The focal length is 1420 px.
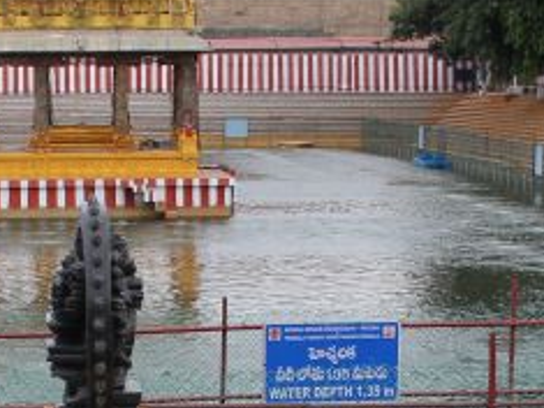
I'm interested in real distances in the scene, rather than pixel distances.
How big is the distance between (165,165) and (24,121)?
3108 cm

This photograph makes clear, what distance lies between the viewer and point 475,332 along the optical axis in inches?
705

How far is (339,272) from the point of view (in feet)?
76.6

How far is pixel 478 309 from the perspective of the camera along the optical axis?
1999cm

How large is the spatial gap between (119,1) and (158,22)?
3.49ft

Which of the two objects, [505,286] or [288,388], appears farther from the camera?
[505,286]

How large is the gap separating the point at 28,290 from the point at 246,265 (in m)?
4.40

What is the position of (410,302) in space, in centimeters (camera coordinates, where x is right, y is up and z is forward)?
(193, -139, 2054)

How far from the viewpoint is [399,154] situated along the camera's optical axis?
54.2 meters

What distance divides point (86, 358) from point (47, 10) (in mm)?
27701

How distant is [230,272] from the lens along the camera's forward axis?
23259 mm

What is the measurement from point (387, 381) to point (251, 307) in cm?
854

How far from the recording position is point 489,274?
23230 millimetres

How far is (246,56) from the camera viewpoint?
68.1 metres

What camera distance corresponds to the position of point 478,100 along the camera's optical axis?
62105 millimetres

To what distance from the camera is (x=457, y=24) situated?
53.3 meters

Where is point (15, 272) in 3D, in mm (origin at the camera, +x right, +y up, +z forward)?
(-4203, -1117, 22931)

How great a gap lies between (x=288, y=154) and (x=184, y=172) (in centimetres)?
2412

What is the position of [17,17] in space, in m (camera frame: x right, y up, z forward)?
(-5.91, 4.32, 32.40)
